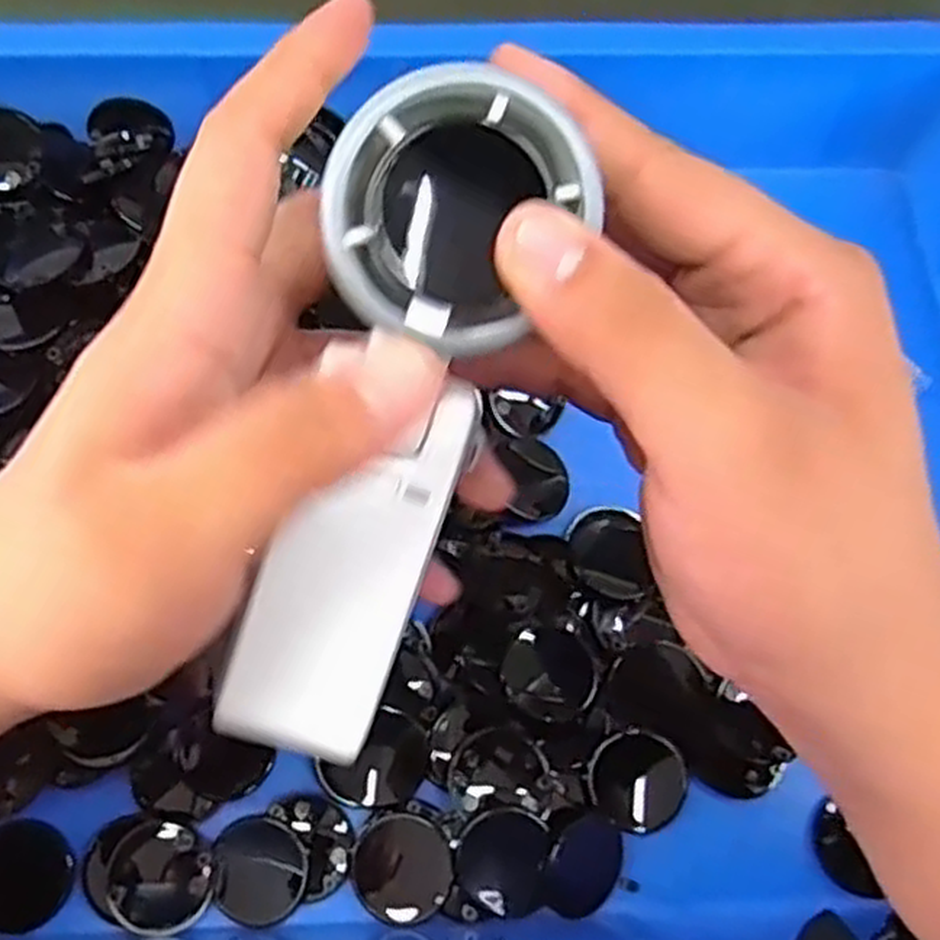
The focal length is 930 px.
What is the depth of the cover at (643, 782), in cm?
35.5
